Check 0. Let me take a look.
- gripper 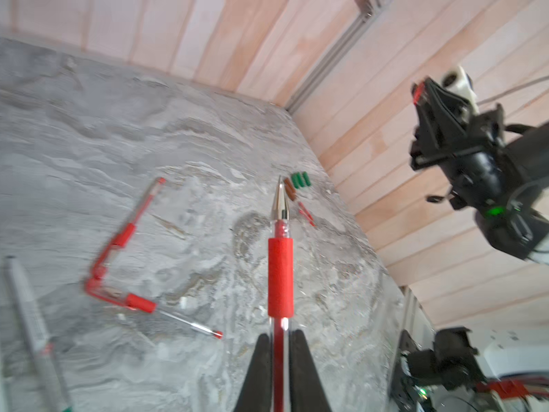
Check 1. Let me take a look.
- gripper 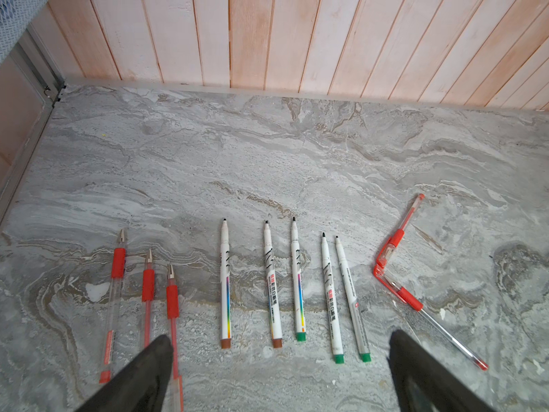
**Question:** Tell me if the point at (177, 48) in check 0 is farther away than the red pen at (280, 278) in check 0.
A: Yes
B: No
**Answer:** A

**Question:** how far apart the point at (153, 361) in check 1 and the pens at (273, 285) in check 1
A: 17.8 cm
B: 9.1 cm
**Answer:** A

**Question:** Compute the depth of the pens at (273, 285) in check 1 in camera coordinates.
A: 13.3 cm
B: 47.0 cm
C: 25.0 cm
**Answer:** C

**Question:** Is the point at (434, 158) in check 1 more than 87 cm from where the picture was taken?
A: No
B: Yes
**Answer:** A

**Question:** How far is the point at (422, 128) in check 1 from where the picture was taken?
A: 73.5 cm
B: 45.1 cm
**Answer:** B

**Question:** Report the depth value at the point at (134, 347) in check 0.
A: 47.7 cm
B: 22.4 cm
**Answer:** B

